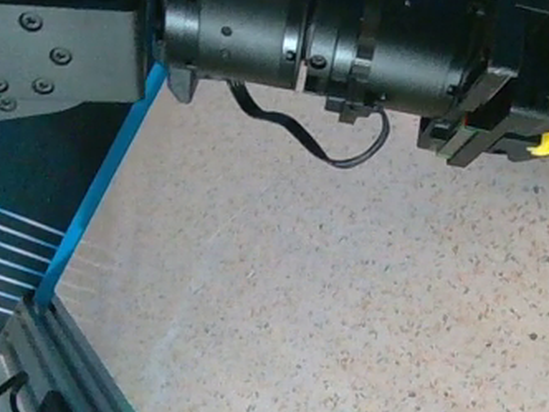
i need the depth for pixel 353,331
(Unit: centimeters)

about 36.6 cm

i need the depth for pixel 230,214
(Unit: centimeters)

about 52.2 cm

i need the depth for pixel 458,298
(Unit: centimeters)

about 31.8 cm

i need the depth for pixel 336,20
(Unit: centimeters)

about 21.8 cm

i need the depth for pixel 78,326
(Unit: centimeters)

about 65.9 cm

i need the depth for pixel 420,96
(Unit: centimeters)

about 22.6 cm

